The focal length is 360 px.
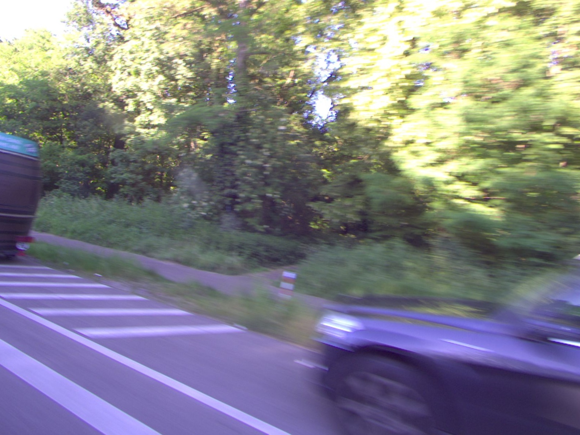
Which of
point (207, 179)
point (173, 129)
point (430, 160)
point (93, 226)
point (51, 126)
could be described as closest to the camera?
point (430, 160)

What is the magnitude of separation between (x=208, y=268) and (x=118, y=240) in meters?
4.37

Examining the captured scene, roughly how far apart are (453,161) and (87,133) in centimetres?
2007

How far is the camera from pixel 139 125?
21.8 metres

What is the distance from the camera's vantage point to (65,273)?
7.79 metres

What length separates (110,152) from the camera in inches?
925

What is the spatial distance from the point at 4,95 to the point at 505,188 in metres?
24.2

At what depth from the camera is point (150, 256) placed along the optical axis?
37.9 feet

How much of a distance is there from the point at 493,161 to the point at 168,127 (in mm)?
8969

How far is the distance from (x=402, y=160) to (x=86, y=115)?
66.9 feet

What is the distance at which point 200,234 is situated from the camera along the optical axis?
12209 mm

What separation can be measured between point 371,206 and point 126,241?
8741 millimetres

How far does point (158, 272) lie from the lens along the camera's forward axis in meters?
8.91

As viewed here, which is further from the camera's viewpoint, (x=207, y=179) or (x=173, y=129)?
(x=207, y=179)

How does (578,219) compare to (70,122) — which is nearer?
(578,219)

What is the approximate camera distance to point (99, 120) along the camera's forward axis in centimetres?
2589

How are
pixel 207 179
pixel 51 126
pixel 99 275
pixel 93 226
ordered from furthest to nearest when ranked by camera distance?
pixel 51 126, pixel 207 179, pixel 93 226, pixel 99 275

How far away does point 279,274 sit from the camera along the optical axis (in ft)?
37.9

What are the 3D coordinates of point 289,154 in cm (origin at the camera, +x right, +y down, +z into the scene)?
(-4, -234, 1400)

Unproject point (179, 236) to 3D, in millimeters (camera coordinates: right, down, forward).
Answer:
(-3887, 648, 12336)

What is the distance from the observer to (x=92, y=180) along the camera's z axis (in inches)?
945

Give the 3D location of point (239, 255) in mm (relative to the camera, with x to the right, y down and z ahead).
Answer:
(-1728, 1251, 12040)

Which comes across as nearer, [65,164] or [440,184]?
[440,184]
